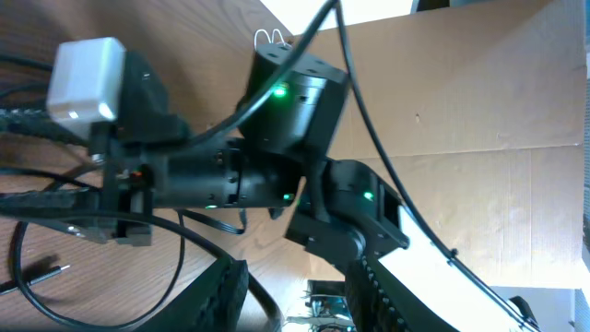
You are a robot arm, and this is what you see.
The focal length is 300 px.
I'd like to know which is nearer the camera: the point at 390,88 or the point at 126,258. the point at 126,258
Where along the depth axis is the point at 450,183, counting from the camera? ~881 millimetres
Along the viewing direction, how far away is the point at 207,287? ~71 millimetres
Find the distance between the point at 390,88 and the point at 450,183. ~332 millimetres
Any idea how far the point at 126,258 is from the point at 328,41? ~818 millimetres
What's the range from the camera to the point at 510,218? ~854 millimetres
